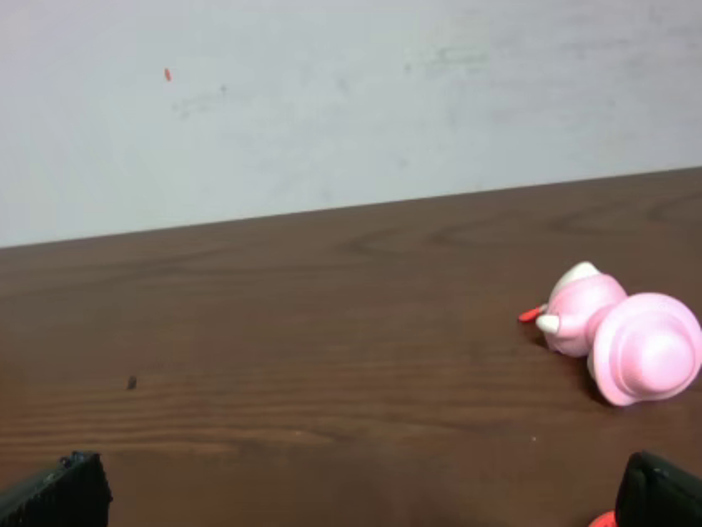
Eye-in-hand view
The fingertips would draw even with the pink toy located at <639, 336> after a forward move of 182 mm.
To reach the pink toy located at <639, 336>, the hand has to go right.
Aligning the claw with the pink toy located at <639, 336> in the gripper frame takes 157 mm right and 79 mm down.
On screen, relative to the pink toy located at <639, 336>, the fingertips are lower.
